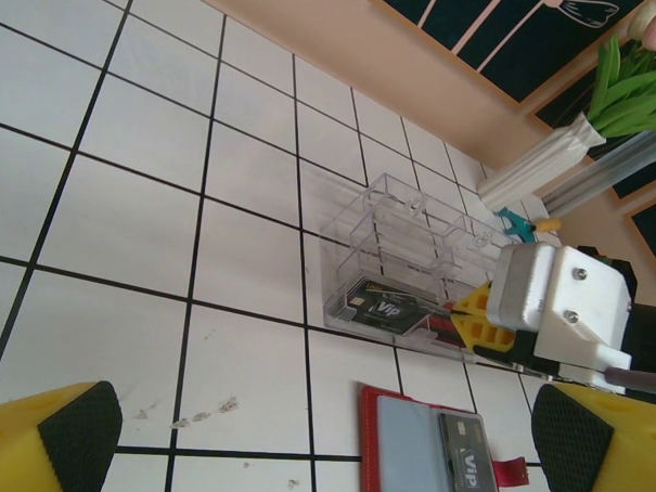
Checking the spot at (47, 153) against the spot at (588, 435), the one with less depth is the spot at (588, 435).
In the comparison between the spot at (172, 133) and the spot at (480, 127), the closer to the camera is the spot at (172, 133).
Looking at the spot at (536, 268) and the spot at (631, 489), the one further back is the spot at (536, 268).
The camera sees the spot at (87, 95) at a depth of 34.3 cm.
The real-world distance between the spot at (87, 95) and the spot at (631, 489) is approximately 40.1 cm.
